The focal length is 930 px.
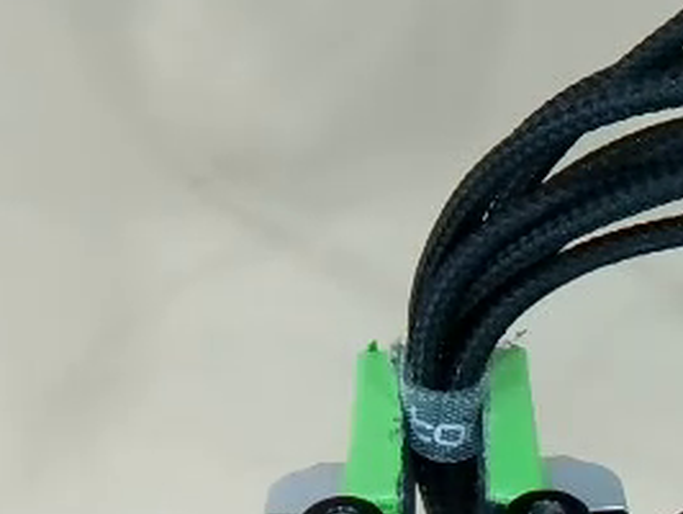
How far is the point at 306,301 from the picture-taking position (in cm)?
29.8

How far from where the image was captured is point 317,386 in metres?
0.306

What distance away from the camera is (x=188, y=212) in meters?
0.292

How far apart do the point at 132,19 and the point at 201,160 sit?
4.9 centimetres

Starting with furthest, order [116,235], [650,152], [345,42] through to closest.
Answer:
1. [116,235]
2. [345,42]
3. [650,152]

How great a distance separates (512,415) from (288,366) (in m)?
0.180

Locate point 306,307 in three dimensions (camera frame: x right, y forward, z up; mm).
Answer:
(-11, 298, -16)

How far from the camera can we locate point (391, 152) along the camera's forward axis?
28.2cm

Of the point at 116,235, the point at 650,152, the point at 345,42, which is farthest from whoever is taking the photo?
the point at 116,235

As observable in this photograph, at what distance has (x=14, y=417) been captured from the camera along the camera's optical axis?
31.9cm

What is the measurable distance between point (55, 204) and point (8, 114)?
0.033 m

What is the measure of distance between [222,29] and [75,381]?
0.130 meters

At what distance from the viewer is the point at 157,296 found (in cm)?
30.1

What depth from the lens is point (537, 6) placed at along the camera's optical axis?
26.5 centimetres

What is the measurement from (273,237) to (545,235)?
0.173m

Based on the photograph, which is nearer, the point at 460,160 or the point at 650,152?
the point at 650,152

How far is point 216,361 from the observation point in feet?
1.004

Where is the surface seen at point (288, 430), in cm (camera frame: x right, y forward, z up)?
(-1.8, 31.1, -5.9)

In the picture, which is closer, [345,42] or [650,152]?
[650,152]

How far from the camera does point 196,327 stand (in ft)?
0.994

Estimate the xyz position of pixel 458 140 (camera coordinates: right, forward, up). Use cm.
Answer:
(3.5, 27.9, 3.5)

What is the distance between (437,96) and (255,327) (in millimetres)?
95
